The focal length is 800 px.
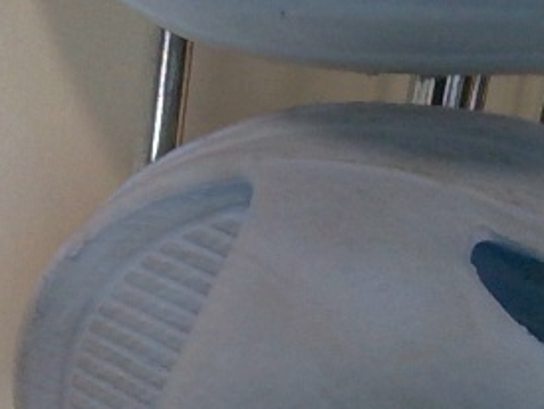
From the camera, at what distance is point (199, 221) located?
128mm

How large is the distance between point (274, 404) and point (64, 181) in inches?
5.02

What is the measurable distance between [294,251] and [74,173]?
0.120m

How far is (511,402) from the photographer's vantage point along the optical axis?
0.283ft

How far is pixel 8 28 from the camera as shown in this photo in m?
0.184

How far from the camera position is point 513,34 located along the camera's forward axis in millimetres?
101

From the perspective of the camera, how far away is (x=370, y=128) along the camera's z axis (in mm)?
110

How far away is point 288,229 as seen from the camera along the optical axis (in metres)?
0.106

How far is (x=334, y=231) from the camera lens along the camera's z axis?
0.103m

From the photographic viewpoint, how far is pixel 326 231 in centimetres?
10.3

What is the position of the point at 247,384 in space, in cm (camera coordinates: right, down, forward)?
(-0.3, 2.2, 9.9)

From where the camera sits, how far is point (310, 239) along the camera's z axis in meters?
0.104

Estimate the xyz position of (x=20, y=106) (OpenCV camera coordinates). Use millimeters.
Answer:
(-62, -24, 191)

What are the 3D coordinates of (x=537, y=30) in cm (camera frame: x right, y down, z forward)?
(3.0, -2.0, 9.9)
